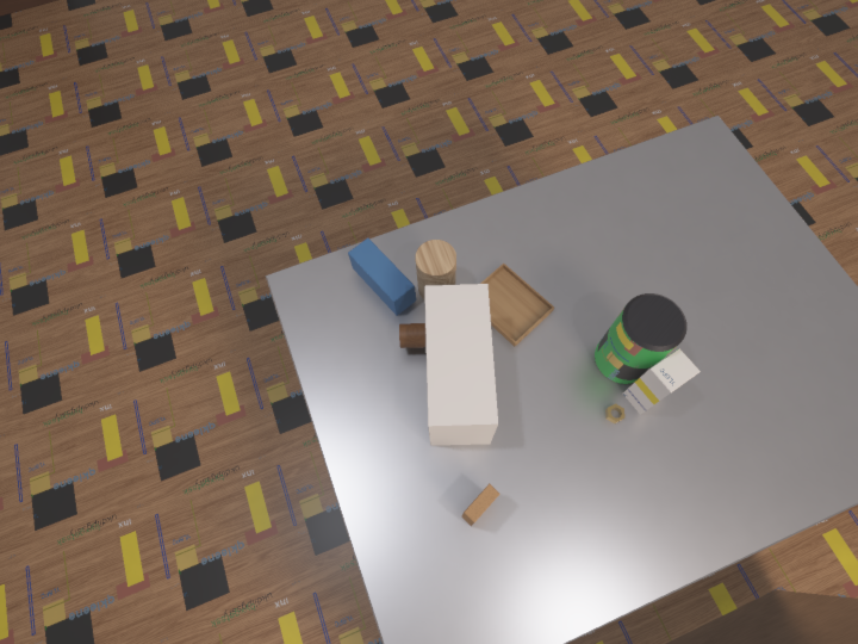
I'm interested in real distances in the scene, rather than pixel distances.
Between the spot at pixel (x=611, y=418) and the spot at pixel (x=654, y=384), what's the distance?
Approx. 7.8 cm.
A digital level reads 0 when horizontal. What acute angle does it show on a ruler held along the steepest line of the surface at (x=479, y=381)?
Approx. 0 degrees.
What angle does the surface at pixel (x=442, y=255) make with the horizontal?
Approx. 0 degrees.
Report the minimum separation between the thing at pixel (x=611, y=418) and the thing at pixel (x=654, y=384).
Approx. 1.5 cm.
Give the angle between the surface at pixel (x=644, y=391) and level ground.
Approx. 90 degrees.
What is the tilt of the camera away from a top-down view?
Approx. 23 degrees.
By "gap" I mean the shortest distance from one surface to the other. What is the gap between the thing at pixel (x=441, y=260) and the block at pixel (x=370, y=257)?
Approx. 0.8 cm.
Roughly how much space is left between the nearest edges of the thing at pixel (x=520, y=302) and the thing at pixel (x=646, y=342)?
Approx. 6.9 cm.
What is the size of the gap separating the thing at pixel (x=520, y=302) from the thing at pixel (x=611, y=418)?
Approx. 13.0 cm.
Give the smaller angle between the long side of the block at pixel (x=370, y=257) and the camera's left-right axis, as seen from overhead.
Approx. 49 degrees.
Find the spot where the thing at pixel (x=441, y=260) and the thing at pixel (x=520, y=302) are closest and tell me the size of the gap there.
Approx. 1.7 cm.
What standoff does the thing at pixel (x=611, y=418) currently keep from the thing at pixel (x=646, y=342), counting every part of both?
Approx. 2.8 cm.
